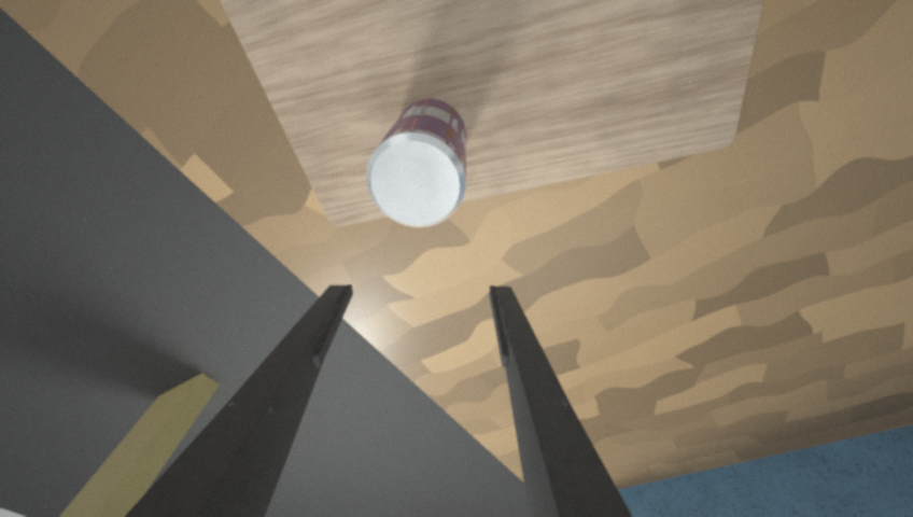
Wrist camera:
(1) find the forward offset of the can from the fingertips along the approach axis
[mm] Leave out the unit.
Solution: 107
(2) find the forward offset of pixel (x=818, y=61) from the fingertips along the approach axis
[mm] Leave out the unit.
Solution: 209
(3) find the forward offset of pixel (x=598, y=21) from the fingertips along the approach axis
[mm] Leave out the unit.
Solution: 213
